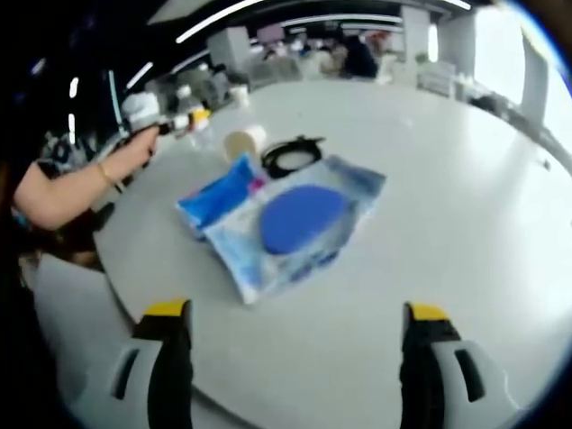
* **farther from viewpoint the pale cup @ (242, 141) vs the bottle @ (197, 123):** the bottle
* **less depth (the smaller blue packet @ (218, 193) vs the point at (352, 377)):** the point at (352, 377)
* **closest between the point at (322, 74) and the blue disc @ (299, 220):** the blue disc @ (299, 220)
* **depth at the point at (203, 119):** 35 cm
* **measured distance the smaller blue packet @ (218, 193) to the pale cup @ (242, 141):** 10 cm
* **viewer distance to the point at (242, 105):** 68 cm
